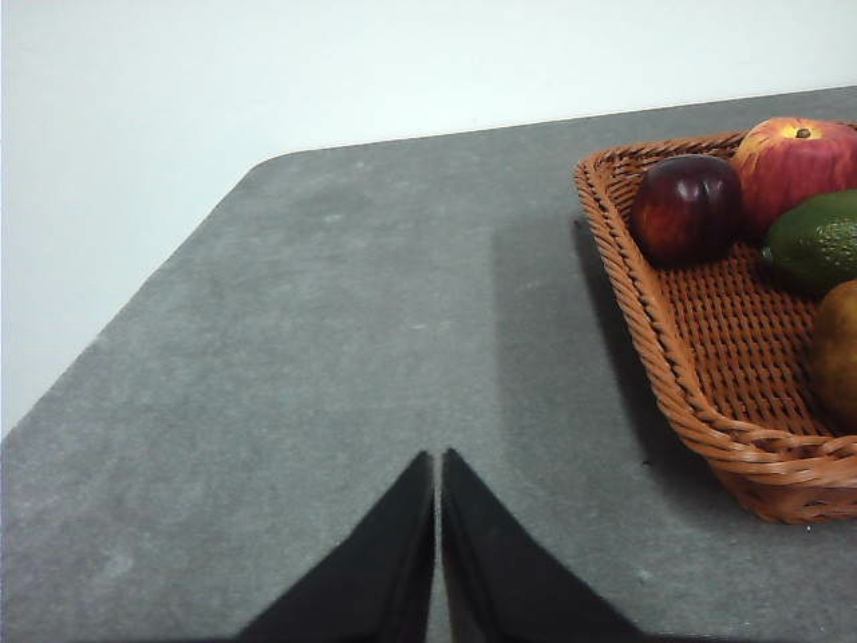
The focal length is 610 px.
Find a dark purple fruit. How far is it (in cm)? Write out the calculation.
Pixel: (686, 206)
Edge pixels: (676, 155), (692, 261)
Size in the image = √((692 - 676)² + (261 - 155)²) = 107 px
Actual size ≈ 6.3 cm
Depth = focal length · actual size / size in the image = 610 · 6.3 / 107 = 35.9 cm
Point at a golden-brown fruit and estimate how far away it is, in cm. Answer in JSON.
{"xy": [837, 354], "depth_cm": 23.3}
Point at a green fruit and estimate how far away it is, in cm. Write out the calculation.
Pixel: (820, 241)
Edge pixels: (809, 198), (809, 295)
Size in the image = 295 - 198 = 97 px
Actual size ≈ 5.0 cm
Depth = focal length · actual size / size in the image = 610 · 5.0 / 97 = 31.4 cm
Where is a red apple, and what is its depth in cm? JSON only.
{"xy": [800, 166], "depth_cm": 33.5}
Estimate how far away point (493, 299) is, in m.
0.392
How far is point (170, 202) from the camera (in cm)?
76.4
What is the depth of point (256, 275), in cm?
46.7
